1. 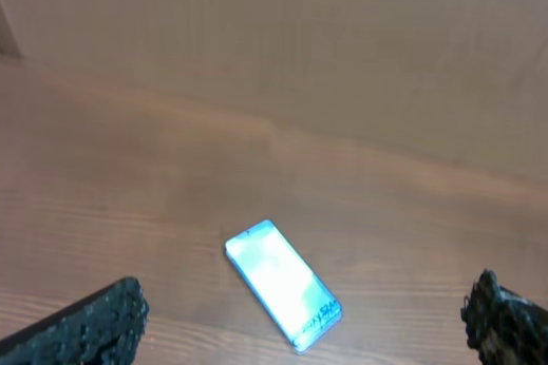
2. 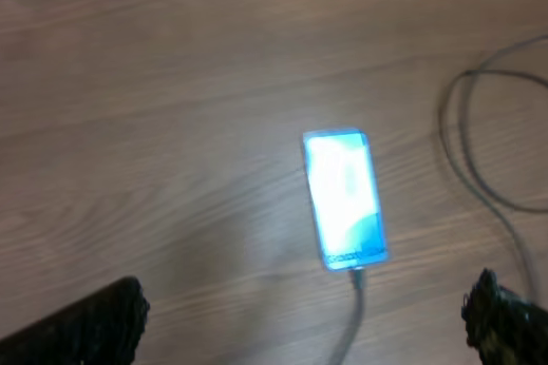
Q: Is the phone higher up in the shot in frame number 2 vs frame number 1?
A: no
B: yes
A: B: yes
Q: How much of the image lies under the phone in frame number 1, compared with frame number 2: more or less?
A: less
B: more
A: A: less
